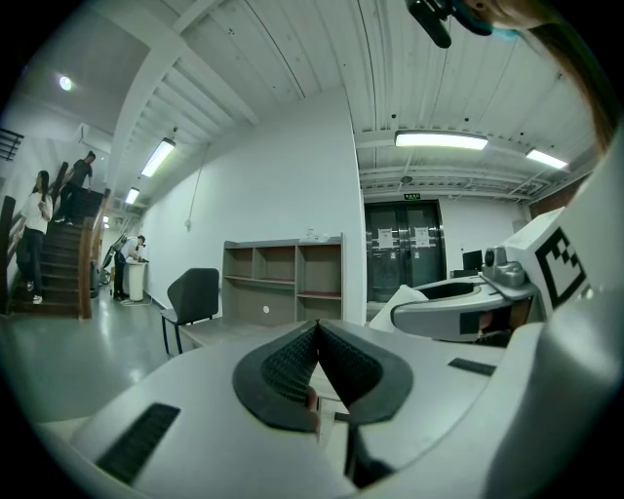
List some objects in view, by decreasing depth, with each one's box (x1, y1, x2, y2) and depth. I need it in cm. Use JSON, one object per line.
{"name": "black glass door", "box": [365, 202, 446, 302], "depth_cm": 305.3}
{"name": "grey desktop shelf", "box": [222, 236, 344, 326], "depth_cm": 98.9}
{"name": "dark grey chair", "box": [161, 268, 219, 354], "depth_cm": 85.2}

